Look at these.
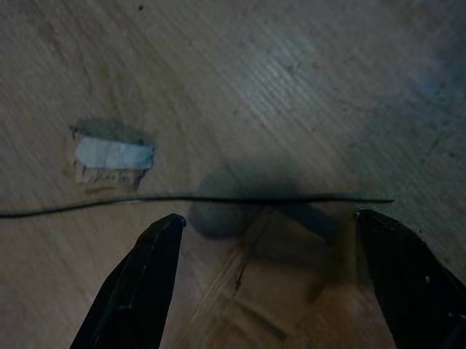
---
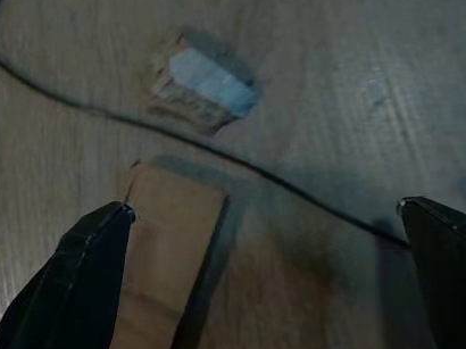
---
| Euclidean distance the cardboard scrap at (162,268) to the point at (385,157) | 7.4 cm |
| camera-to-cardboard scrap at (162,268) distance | 14.0 cm |
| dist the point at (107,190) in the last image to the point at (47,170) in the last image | 2.5 cm |
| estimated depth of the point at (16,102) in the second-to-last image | 12.8 cm |
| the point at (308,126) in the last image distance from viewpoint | 14.5 cm |
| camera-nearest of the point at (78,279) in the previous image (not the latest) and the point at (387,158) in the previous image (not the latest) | The point at (387,158) in the previous image (not the latest) |
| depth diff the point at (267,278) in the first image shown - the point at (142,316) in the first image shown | 4.2 cm |
